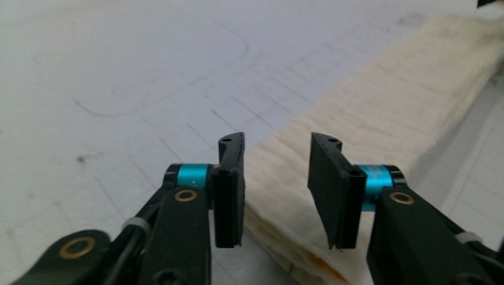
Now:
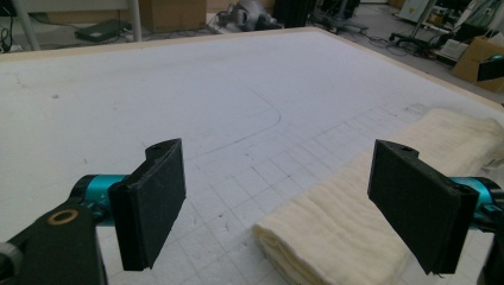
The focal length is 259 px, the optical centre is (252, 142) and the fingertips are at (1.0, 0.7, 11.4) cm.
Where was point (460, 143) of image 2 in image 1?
[465, 54]
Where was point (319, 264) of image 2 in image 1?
[288, 223]
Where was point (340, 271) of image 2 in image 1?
[315, 229]
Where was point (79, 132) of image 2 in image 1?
out of view
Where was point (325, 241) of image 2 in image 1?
[299, 192]
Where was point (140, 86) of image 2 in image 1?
[71, 30]
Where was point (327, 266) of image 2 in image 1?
[298, 224]
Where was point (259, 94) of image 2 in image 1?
[222, 24]
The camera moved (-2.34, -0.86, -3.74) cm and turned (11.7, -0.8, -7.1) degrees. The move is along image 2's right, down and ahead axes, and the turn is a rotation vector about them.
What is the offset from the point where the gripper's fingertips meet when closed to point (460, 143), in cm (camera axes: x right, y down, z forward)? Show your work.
Same point in image 1: (465, 54)
Lens distortion: small
Without the rotation = (465, 54) rotated by (-11.7, 0.8, 7.1) degrees = (469, 135)
Disparity in x = 469 - 460 = 9 px, too small to triangulate
Depth by eye: about 24.7 cm
Right of the camera: about 20.1 cm
Down from the camera: about 0.0 cm
Offset = (right, down, depth) - fingertips = (20.1, 0.0, 24.7) - (1.0, 0.7, 11.4) = (19.1, -0.7, 13.3) cm
If I closed now, would that point be between the fingertips? no
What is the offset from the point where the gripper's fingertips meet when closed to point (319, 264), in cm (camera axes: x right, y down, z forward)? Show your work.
Same point in image 1: (288, 223)
Lens distortion: small
Without the rotation = (288, 223) rotated by (-11.7, 0.8, 7.1) degrees = (280, 291)
Disparity in x = 280 - 319 = -39 px
Pixels from centre = 280 - 252 = 28 px
Depth = (focal length * move right - pixels from centre * move ahead) / disparity = (259 * (-2.34) - 28 * (-3.74)) / (-39) = (-606.06 - (-104.72)) / (-39) = -501.34 / (-39) = 12.9 cm
Right of the camera = (x - centre x) * depth / focal length = (319 - 252) * 12.9 / 259 = 3.3 cm
Down from the camera = (y - centre y) * depth / focal length = (264 - 142) * 12.9 / 259 = 6.1 cm
Offset = (right, down, depth) - fingertips = (3.3, 6.1, 12.9) - (1.0, 0.7, 11.4) = (2.3, 5.4, 1.5) cm
If I closed now, would that point be between the fingertips? no
